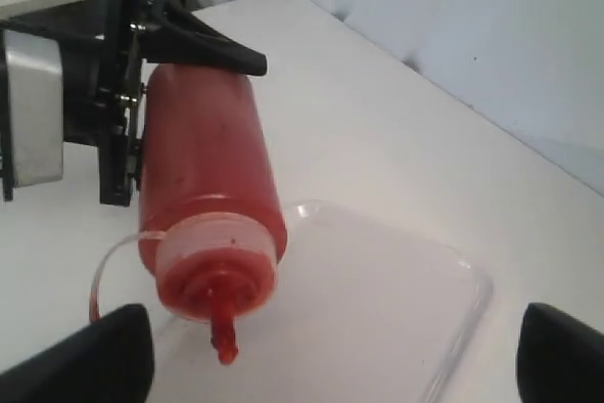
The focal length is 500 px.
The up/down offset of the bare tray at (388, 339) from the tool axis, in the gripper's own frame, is 12 centimetres down.
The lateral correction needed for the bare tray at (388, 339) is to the right.
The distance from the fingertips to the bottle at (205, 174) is 11 centimetres.
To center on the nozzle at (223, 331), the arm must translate left.
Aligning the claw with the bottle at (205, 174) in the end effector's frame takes 5 centimetres left and 2 centimetres up.
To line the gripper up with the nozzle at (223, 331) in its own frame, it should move 4 centimetres left and 2 centimetres down.
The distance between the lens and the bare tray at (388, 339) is 34 centimetres.
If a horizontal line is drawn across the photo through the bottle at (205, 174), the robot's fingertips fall below it.
